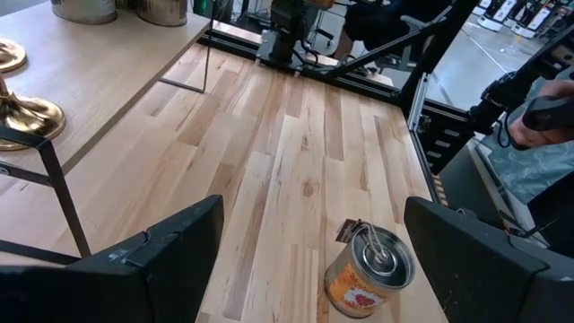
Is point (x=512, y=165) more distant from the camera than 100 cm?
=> yep
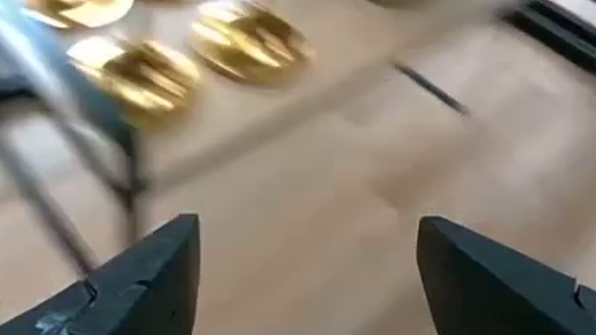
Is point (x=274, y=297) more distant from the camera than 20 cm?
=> yep
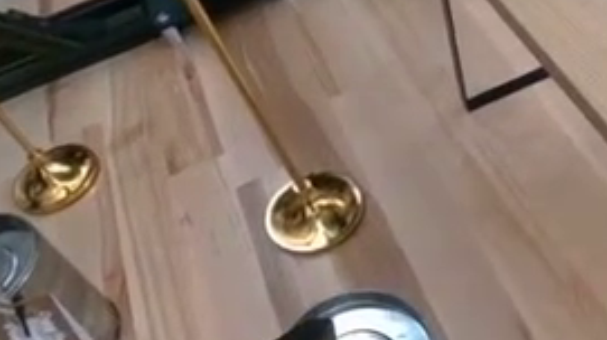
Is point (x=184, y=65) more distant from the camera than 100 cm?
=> nope
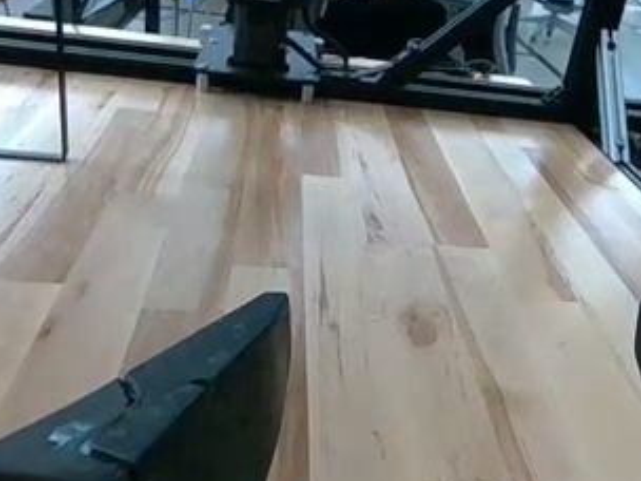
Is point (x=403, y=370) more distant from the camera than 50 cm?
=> nope
